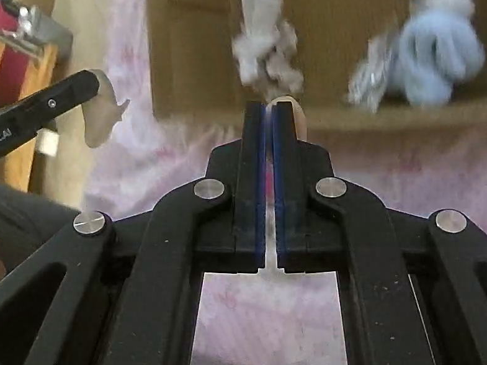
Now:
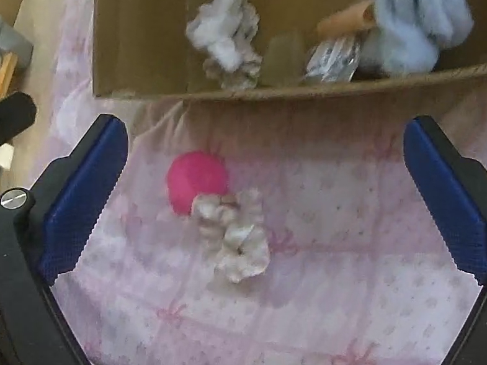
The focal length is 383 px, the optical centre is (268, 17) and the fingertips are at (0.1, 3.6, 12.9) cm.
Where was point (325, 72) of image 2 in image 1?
[357, 99]
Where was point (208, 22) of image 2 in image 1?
[250, 40]
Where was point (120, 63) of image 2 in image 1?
[175, 87]
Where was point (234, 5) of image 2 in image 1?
[271, 27]
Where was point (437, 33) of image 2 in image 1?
[451, 73]
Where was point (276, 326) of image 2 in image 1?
[314, 307]
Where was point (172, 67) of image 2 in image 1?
[220, 83]
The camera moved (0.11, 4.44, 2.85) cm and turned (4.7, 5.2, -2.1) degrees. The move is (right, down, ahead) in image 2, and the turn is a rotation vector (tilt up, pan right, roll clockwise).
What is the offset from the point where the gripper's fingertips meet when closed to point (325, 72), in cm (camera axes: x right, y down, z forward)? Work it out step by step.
Match in image 1: (357, 99)
Lens distortion: small
Without the rotation = (357, 99) rotated by (-4.7, -5.2, 2.1) degrees = (319, 133)
Parallax in y = 133 - 72 = 61 px
Pixels from centre = 133 - 17 = 116 px
Depth = (focal length · move down - pixels from centre · move ahead) / parallax = (383 · 4.44 - 116 · 2.85) / 61 = (1700.52 - 330.6) / 61 = 1369.92 / 61 = 22.5 cm
Right of the camera = (x - centre x) · depth / focal length = (325 - 268) · 22.5 / 383 = 3.3 cm
Down from the camera = (y - centre y) · depth / focal length = (72 - 17) · 22.5 / 383 = 3.2 cm
From the fingertips = (right, down, depth) - fingertips = (3.3, 3.2, 22.5) - (0.1, 3.6, 12.9) = (3.2, -0.4, 9.6) cm
Would the fingertips close on that exact spot? no
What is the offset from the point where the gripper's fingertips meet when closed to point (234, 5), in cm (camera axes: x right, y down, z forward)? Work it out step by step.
Match in image 1: (271, 27)
Lens distortion: small
Without the rotation = (271, 27) rotated by (-4.7, -5.2, 2.1) degrees = (235, 58)
Parallax in y = 58 - 5 = 53 px
Pixels from centre = 58 - 17 = 41 px
Depth = (focal length · move down - pixels from centre · move ahead) / parallax = (383 · 4.44 - 41 · 2.85) / 53 = (1700.52 - 116.85) / 53 = 1583.67 / 53 = 29.9 cm
Right of the camera = (x - centre x) · depth / focal length = (234 - 268) · 29.9 / 383 = -2.7 cm
Down from the camera = (y - centre y) · depth / focal length = (5 - 17) · 29.9 / 383 = -0.9 cm
From the fingertips = (right, down, depth) - fingertips = (-2.7, -0.9, 29.9) - (0.1, 3.6, 12.9) = (-2.8, -4.5, 17.0) cm
Would the fingertips close on that exact spot? no
